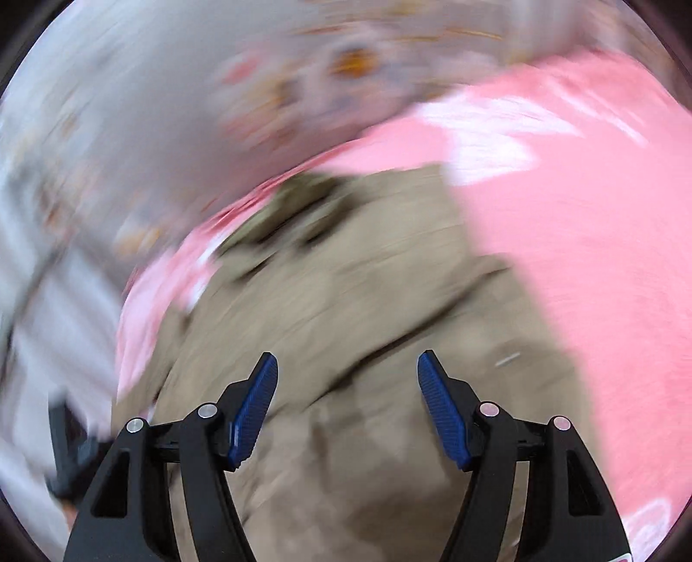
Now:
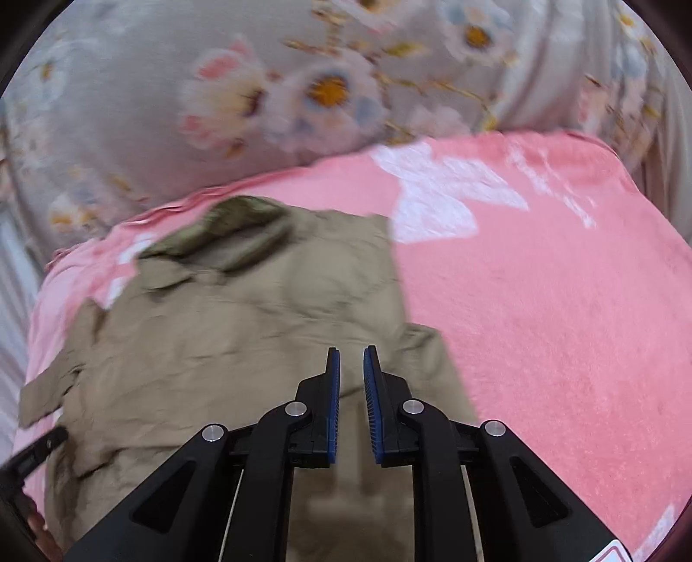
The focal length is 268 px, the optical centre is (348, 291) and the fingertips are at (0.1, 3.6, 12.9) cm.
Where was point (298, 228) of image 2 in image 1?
[359, 193]
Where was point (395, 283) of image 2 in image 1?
[464, 222]
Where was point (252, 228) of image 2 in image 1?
[316, 202]
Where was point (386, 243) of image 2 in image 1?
[447, 185]
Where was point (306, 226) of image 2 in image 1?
[368, 189]
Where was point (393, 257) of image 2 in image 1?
[457, 200]
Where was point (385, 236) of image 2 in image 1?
[445, 180]
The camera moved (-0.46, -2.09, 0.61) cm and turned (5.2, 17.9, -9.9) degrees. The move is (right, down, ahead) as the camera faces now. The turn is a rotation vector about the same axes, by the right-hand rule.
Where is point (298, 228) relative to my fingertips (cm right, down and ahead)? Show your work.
Same point in image 1: (359, 193)
Lens distortion: too large to triangulate
Depth by eye ≈ 30.4 cm
Right of the camera ≈ -5.8 cm
Down from the camera ≈ -7.3 cm
From the fingertips = (right, down, depth) − fingertips = (-5.8, -7.3, 30.4) − (0.1, 3.6, 12.9) = (-5.9, -10.9, 17.5) cm
Would the fingertips close on that exact spot? no
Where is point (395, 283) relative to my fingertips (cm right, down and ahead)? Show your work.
Same point in image 1: (464, 222)
Lens distortion: too large to triangulate
Depth by eye ≈ 21.0 cm
Right of the camera = (x − centre x) × depth ÷ focal length = (395 − 348) × 21.0 ÷ 268 = 3.7 cm
Down from the camera = (y − centre y) × depth ÷ focal length = (283 − 291) × 21.0 ÷ 268 = -0.6 cm
From the fingertips = (right, down, depth) − fingertips = (3.7, -0.6, 21.0) − (0.1, 3.6, 12.9) = (3.6, -4.2, 8.1) cm
Would the fingertips close on that exact spot? no
